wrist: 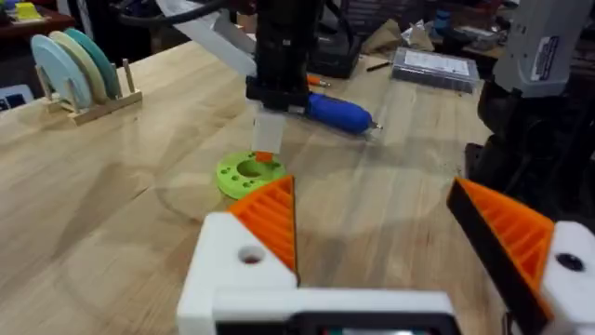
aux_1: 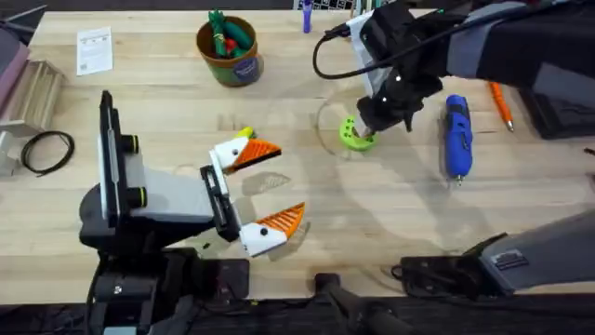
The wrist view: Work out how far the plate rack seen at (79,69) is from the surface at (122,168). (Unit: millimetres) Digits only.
175
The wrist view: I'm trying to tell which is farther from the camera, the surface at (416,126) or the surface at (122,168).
surface at (416,126)
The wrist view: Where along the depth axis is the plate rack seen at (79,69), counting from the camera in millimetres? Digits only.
493
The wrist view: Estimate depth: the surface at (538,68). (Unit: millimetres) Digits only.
353
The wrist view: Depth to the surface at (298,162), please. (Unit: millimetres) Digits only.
495
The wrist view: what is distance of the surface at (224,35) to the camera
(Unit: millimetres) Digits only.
342
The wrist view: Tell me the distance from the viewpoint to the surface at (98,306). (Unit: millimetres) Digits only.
293
